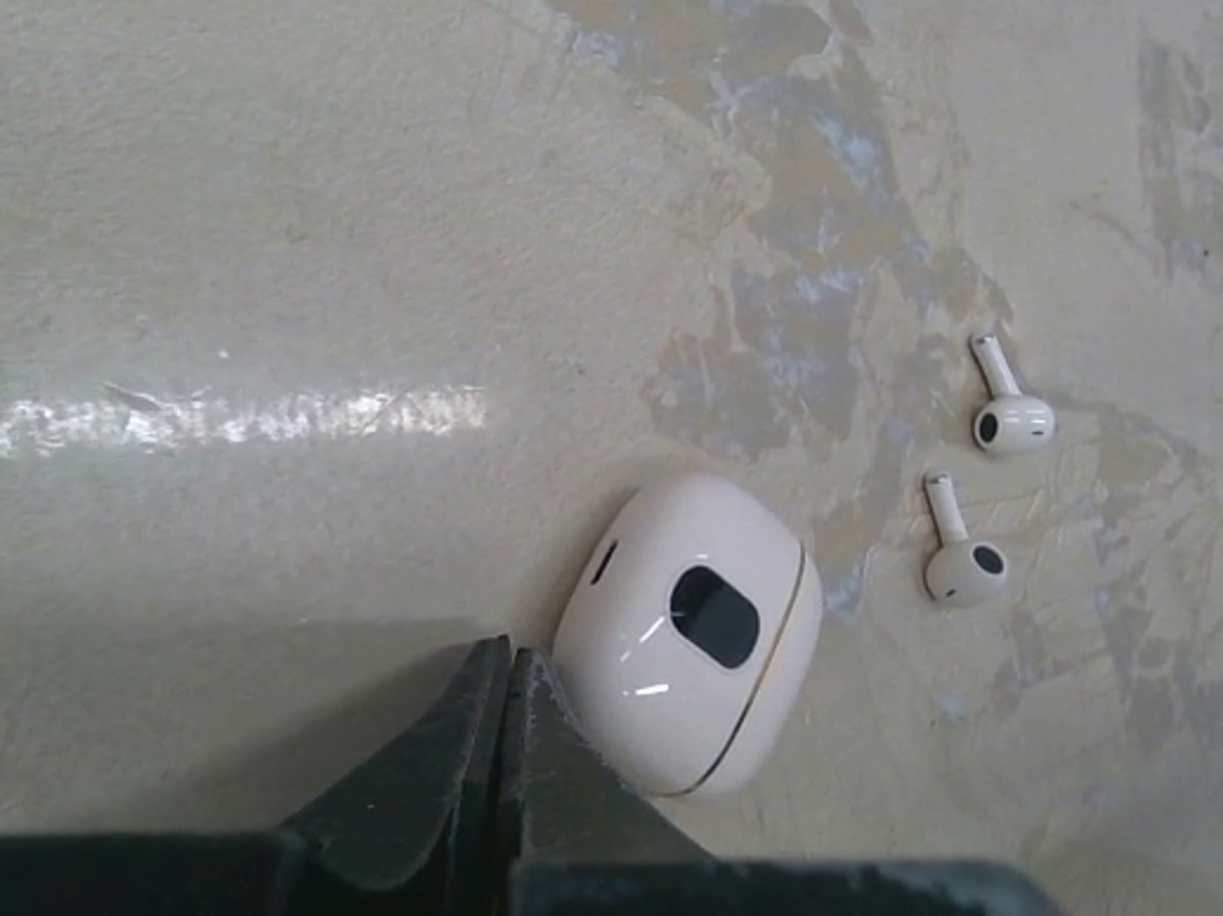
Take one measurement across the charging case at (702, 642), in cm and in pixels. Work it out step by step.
Actual size ≈ 4.3 cm
Endpoints: (578, 580), (798, 690)
Size in the image = √((798 − 578)² + (690 − 580)²) = 246 px
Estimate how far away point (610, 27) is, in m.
0.174
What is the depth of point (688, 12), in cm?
18.5
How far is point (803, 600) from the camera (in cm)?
16.1
